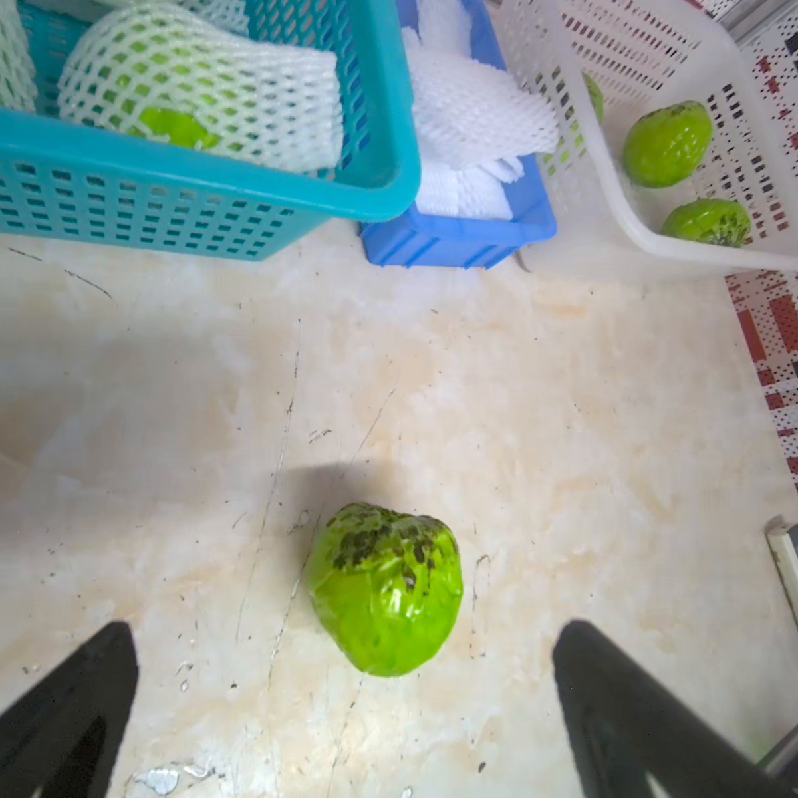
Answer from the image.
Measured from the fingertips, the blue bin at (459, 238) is 23.6 centimeters away.
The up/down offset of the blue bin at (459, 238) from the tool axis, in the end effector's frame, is 4.4 centimeters up.
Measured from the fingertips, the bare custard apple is 9.0 centimeters away.
